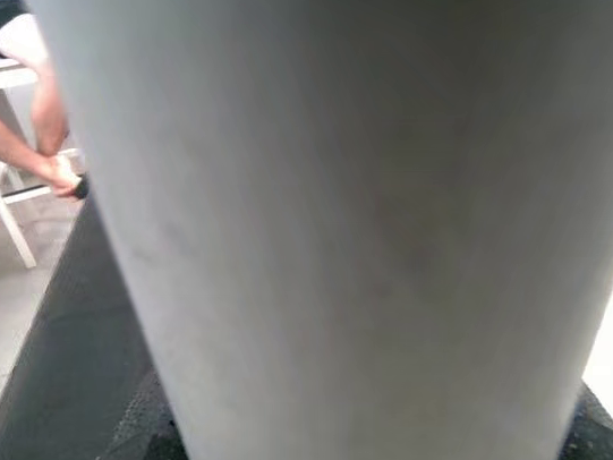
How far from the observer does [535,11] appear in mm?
34

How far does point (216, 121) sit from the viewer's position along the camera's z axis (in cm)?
3.9

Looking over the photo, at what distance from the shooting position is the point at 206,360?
53mm

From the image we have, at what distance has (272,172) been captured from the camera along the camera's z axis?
0.134ft

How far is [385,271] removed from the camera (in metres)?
0.044

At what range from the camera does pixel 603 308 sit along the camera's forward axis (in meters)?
0.054

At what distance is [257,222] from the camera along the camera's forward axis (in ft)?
0.141

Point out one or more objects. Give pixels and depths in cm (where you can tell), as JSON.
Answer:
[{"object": "shaft", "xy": [359, 216], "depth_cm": 4.2}, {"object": "white stool", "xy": [3, 193]}]

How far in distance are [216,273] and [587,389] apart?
0.057 meters

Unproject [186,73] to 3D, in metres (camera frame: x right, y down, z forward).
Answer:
(-0.010, -0.013, 0.038)

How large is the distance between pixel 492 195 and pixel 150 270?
1.41 inches

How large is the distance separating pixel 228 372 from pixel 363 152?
1.16 inches

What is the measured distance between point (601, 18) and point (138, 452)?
69 mm

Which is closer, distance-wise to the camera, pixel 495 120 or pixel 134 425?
pixel 495 120

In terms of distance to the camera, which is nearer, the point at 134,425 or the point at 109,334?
the point at 134,425

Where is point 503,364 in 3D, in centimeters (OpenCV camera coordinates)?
(2.2, 1.5, 5.0)

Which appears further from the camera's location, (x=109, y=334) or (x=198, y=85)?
(x=109, y=334)

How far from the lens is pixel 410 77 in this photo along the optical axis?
3.6cm
